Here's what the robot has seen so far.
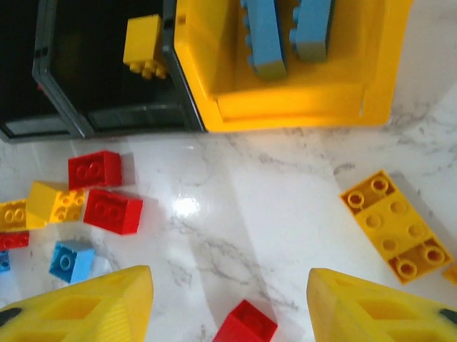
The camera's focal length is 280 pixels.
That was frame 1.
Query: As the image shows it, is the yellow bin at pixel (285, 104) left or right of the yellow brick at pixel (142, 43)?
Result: Right.
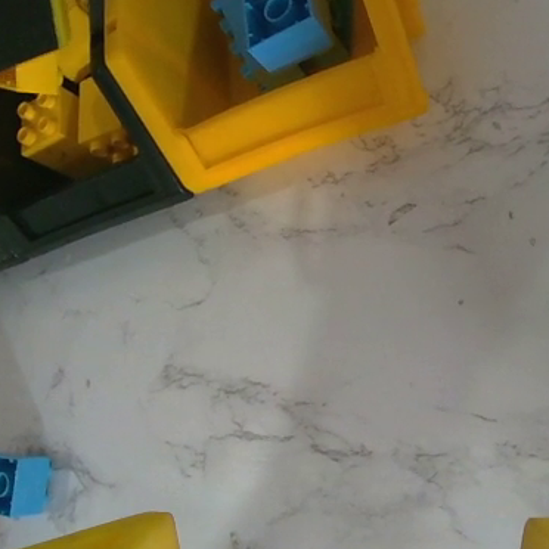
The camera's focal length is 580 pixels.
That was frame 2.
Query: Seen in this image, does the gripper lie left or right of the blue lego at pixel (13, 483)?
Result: Right.
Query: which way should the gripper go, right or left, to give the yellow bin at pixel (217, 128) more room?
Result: Right.
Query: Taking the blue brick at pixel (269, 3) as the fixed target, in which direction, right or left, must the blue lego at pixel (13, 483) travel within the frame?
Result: Right.
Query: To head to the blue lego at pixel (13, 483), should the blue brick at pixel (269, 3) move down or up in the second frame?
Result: Down.
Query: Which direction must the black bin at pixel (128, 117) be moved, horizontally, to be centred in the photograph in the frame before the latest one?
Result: Right.
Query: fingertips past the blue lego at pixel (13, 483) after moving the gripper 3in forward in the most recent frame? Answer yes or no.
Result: No.
